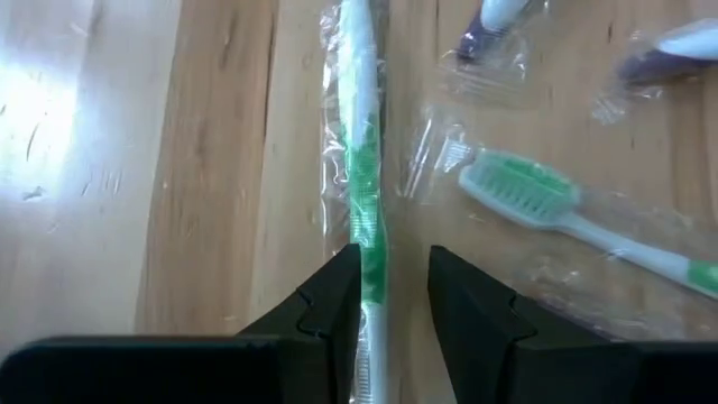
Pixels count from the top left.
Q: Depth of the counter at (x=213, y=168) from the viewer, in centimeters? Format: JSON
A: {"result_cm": 14}
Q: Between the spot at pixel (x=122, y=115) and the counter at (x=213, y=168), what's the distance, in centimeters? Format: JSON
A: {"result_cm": 5}
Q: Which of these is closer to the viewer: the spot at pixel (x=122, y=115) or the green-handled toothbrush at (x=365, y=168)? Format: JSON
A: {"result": "green-handled toothbrush at (x=365, y=168)"}
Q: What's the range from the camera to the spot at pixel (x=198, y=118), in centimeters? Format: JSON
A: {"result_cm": 14}
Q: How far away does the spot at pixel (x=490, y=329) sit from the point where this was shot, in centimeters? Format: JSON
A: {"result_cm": 6}
